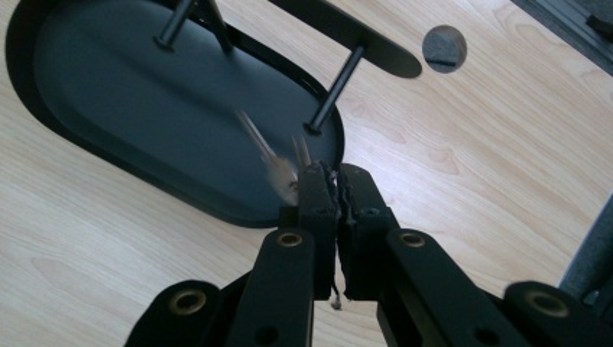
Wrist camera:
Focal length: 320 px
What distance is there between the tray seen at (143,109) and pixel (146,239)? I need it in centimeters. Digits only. 12.2
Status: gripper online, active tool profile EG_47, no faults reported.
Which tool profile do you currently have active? EG_47
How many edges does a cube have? A cube has twelve edges.
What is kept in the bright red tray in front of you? The tray is black, not red.
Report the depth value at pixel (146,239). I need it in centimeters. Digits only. 29.6
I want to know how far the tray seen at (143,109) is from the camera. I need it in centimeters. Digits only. 29.0
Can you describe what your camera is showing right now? My black gripper is over a light wood-grain surface, next to a dark tray with rounded ends and a raised bar on posts, with a blurry fork-like object near my fingertips.
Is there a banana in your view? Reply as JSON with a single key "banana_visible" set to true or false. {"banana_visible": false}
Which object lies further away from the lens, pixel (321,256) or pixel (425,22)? pixel (425,22)
